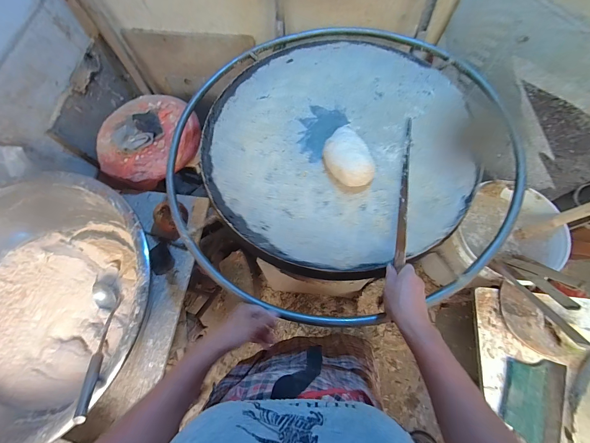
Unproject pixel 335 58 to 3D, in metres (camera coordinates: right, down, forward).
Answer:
(0.108, -0.439, 0.725)

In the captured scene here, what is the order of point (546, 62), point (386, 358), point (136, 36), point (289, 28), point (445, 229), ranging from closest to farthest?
point (445, 229) → point (546, 62) → point (289, 28) → point (136, 36) → point (386, 358)

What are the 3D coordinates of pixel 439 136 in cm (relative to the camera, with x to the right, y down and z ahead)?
(33.8, -19.8, 62.5)

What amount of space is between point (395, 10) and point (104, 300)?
4.017ft

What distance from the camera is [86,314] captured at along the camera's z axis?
72.0 centimetres

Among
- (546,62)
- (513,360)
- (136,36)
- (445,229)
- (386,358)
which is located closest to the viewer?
(445,229)

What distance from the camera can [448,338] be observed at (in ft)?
4.133

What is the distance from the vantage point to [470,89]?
2.878 feet

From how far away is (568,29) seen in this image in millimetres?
633

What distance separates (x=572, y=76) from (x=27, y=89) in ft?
4.913

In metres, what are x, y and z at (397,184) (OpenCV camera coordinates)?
(0.220, -0.079, 0.574)

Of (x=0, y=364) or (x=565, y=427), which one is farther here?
(x=0, y=364)

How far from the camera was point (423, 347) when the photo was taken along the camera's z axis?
375mm

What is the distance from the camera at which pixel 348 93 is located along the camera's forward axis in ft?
2.215

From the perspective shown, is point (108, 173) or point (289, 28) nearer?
point (108, 173)

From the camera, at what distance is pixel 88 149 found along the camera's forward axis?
3.263 ft

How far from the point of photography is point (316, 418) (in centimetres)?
23.4

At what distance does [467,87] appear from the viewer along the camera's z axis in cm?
88.5

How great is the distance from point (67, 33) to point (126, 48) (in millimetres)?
190

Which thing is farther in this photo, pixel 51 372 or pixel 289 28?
pixel 289 28

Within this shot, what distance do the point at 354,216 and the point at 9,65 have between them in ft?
3.435

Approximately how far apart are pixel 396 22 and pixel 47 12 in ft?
3.629

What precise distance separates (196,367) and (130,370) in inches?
17.64
